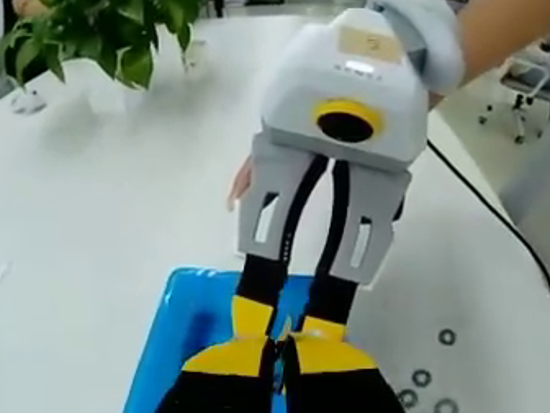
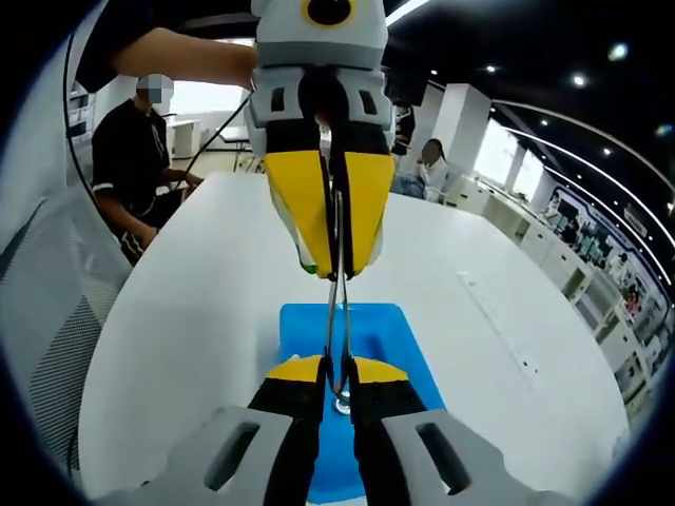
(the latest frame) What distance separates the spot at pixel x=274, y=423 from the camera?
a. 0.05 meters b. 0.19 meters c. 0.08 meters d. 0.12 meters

a

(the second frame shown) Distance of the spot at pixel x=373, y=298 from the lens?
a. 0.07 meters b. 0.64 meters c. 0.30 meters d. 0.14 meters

c

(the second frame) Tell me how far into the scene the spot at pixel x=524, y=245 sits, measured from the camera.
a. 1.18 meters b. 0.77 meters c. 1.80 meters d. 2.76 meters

c

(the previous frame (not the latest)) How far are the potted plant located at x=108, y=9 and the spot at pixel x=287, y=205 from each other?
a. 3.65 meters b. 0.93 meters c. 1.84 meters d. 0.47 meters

d

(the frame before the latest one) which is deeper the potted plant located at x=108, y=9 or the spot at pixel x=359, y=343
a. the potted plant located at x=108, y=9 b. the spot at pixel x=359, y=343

a

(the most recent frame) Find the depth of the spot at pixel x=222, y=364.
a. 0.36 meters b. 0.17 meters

b

